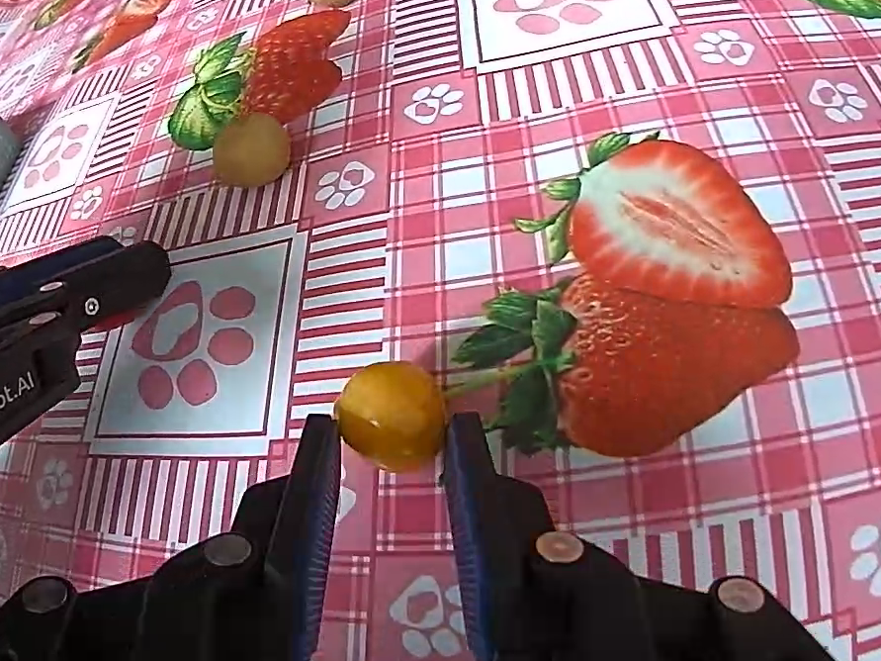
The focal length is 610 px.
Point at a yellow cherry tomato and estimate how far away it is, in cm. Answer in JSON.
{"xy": [392, 415], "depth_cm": 11.7}
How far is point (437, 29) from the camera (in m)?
0.21
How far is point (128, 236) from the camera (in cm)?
21.8
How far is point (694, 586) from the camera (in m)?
0.10
